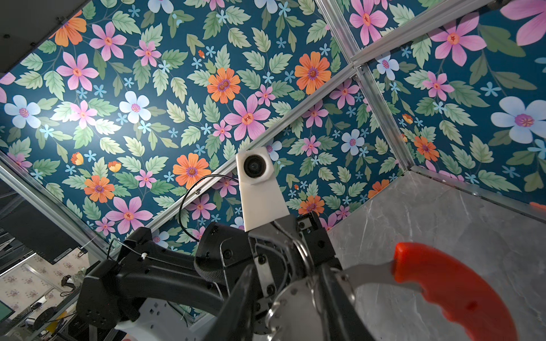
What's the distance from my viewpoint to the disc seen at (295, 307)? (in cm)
About 9.2 centimetres
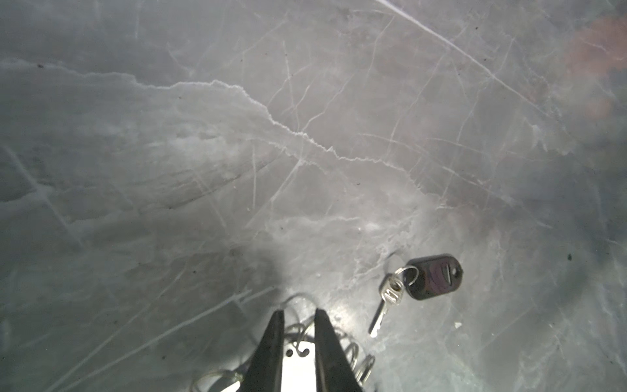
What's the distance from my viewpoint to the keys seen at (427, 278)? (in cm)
About 14.4 centimetres
